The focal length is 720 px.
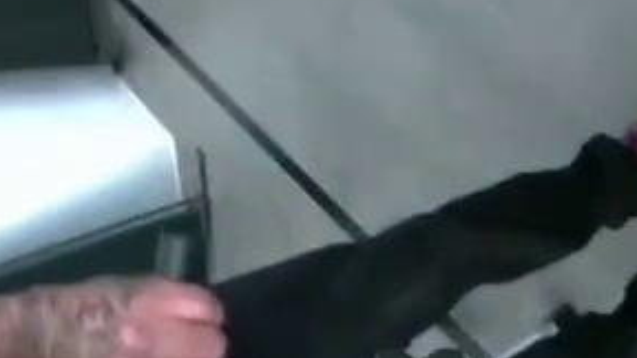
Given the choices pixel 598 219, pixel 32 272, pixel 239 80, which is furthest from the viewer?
pixel 32 272

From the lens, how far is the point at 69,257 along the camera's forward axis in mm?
2568

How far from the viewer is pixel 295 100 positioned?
5.987 feet

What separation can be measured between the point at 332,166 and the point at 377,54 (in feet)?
1.293

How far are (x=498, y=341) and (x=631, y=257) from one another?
0.444 m

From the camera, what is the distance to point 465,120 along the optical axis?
1.323m

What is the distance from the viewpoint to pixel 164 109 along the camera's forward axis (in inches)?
102.99

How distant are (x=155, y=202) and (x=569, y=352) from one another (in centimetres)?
212.9

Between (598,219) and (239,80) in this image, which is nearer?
(598,219)

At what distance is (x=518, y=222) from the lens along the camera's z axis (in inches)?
30.97

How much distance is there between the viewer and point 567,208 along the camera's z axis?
823mm

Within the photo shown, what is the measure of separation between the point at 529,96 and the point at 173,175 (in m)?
1.805

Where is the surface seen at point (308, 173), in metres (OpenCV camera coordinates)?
(-0.023, -0.010, 1.902)

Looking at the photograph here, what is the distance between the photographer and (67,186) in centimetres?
256.9

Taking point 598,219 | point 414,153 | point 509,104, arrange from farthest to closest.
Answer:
1. point 414,153
2. point 509,104
3. point 598,219

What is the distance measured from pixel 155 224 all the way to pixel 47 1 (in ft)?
2.812

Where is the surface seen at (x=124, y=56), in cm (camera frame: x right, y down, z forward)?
(-70.8, -44.4, 273.5)

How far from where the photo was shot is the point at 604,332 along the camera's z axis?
0.875 m

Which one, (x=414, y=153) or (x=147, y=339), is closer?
(x=147, y=339)

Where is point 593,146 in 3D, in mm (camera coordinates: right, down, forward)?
(349, -40, 896)

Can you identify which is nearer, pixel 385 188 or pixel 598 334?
pixel 598 334

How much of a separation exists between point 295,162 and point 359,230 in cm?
29.8

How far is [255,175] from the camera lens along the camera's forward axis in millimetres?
2185
